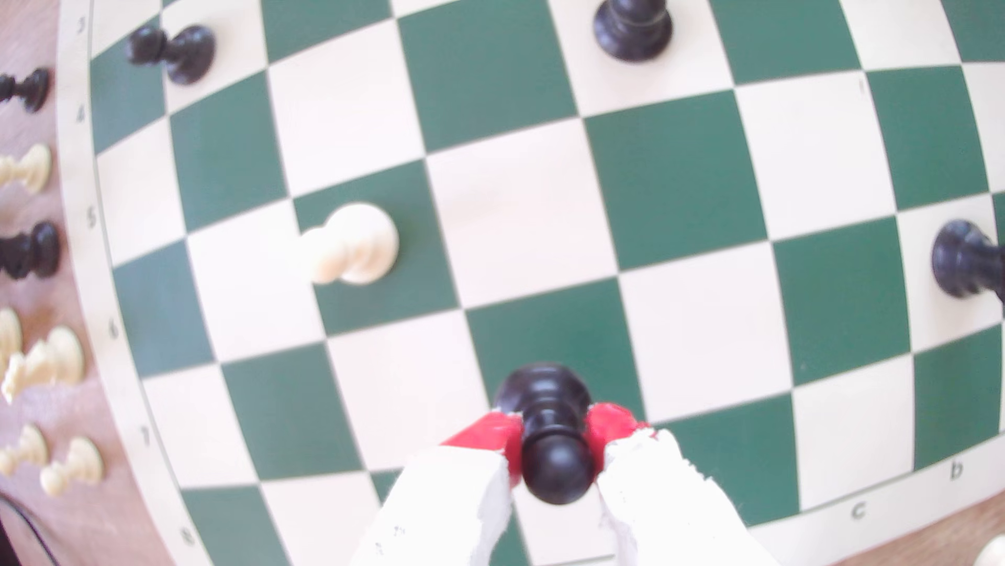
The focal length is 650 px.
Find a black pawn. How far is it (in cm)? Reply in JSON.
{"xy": [186, 54], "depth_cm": 14.0}
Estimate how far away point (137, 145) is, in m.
0.155
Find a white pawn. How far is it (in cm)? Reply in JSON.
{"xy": [350, 246], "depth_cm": 12.9}
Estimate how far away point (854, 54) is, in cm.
13.0
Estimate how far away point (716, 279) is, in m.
0.143
